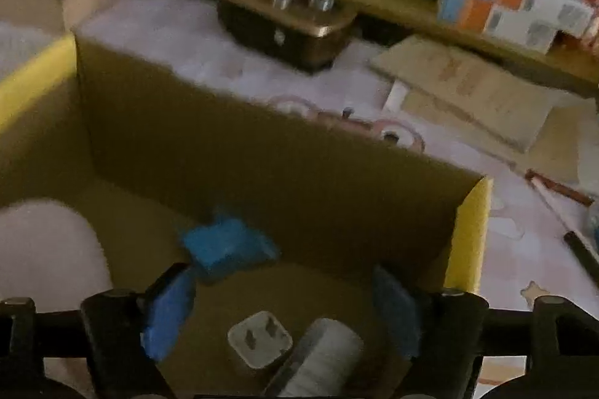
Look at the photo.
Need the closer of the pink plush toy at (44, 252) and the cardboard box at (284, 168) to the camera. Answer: The pink plush toy.
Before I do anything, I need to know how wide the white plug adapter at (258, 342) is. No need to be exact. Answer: 3 cm.
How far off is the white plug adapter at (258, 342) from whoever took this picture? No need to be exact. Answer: 22 cm.
